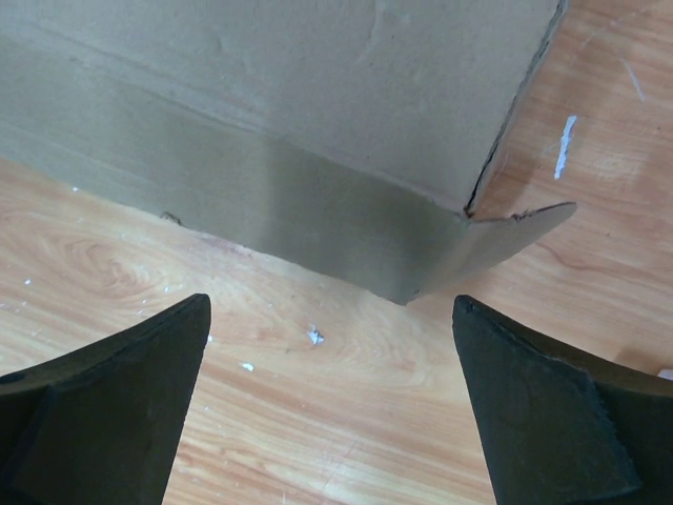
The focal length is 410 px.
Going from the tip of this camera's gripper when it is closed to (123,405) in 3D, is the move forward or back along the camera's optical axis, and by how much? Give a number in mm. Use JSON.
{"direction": "back", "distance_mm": 59}

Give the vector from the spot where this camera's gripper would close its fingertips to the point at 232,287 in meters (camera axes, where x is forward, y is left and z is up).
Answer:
(0.063, 0.046, 0.000)

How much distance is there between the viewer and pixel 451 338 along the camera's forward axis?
0.203m

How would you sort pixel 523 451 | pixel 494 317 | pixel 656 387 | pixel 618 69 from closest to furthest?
pixel 656 387, pixel 523 451, pixel 494 317, pixel 618 69

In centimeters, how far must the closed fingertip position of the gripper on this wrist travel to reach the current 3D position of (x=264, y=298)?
6.9

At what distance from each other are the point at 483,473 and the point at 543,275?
11.8 cm

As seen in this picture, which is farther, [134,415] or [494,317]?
[494,317]

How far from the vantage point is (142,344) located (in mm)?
99

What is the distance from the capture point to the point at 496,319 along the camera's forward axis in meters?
0.117

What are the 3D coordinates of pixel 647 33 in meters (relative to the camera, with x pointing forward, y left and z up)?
(0.156, -0.121, 0.083)

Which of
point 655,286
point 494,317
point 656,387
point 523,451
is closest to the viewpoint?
point 656,387

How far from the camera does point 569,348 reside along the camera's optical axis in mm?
95

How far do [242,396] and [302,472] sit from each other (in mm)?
60

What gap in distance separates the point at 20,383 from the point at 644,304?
0.228m

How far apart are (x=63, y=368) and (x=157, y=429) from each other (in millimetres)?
36

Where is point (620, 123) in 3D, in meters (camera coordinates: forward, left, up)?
(0.166, -0.118, 0.052)

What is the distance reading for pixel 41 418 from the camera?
6.5cm

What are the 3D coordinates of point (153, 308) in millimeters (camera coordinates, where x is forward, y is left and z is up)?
(222, 99, -32)

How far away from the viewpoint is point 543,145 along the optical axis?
0.565 ft

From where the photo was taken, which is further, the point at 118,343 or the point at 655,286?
the point at 655,286

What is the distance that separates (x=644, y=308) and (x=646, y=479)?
0.158 m

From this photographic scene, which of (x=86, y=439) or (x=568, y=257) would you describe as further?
(x=568, y=257)

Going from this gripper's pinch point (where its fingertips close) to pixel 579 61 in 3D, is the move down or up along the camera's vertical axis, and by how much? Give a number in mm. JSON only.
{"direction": "up", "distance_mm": 95}

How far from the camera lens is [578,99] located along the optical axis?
16.5cm

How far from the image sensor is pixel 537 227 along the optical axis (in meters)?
0.176

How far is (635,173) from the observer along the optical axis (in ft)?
0.559

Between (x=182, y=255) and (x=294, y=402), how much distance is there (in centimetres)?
10.1
